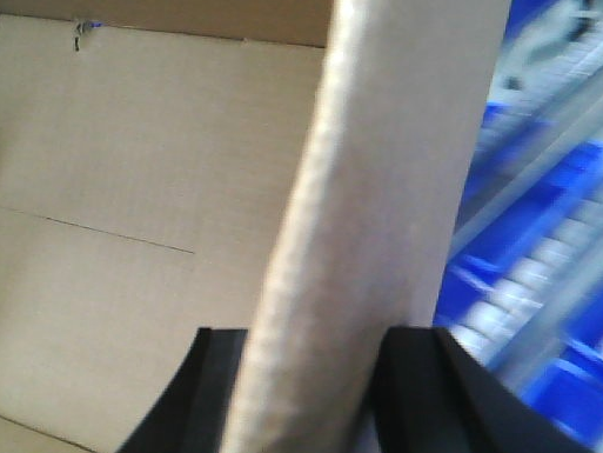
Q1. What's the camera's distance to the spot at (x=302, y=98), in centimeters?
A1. 34.2 cm

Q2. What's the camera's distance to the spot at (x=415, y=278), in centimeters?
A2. 13.7 cm

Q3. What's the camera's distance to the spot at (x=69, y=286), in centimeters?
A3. 38.1 cm

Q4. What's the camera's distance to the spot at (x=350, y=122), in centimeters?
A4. 7.6 cm

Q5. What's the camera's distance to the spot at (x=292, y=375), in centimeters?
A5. 7.3 cm

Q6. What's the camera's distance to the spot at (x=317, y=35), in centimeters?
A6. 32.1 cm

